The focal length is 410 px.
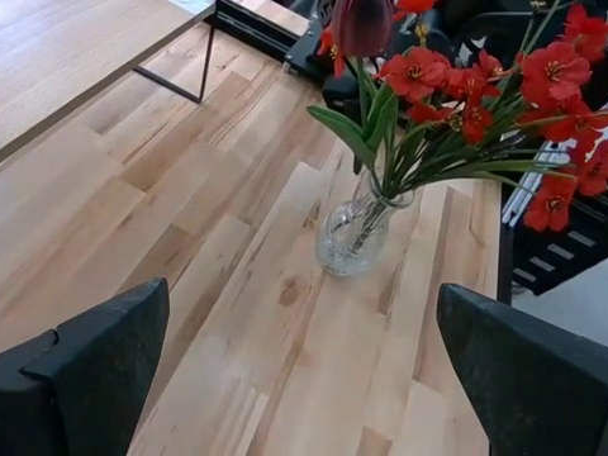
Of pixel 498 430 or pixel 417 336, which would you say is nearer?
pixel 498 430

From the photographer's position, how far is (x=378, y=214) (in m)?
0.414

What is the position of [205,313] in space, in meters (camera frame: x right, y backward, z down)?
(-0.099, -0.406, 0.086)

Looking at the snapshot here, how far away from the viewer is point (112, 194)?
447mm

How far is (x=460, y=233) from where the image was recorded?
0.614 m

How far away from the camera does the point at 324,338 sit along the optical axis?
0.437m

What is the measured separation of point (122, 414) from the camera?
78 mm

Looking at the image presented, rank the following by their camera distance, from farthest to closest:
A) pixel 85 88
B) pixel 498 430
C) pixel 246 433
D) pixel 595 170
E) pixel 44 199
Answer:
pixel 44 199 > pixel 246 433 > pixel 85 88 > pixel 595 170 > pixel 498 430

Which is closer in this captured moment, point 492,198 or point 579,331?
point 492,198

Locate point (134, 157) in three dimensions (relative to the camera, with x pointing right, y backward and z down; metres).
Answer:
(-0.208, -0.489, -0.086)

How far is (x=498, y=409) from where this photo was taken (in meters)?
0.086

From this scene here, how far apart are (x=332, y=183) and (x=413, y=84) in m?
0.304

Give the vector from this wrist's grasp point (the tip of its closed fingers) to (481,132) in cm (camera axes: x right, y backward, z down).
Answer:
(12.0, -18.2, -8.6)

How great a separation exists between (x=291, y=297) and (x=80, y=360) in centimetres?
39.5

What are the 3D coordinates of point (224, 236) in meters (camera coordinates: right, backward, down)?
(-0.092, -0.468, 0.010)

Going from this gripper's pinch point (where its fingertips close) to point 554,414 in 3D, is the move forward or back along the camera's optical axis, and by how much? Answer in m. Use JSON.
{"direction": "back", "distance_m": 0.038}

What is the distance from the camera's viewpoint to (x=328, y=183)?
580 mm

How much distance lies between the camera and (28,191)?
413 millimetres

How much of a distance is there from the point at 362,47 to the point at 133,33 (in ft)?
0.845

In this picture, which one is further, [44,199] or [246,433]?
[44,199]

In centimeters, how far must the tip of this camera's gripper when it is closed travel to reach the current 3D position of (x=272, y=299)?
33.9

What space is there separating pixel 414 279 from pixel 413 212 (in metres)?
0.117

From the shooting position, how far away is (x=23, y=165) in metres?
0.429

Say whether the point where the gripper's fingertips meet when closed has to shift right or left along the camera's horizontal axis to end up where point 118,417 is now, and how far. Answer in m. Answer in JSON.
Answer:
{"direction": "left", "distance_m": 0.038}

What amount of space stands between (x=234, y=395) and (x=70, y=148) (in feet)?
1.110

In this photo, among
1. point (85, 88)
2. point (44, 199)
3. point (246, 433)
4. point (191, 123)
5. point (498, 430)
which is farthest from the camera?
point (191, 123)

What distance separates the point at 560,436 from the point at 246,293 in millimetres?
382
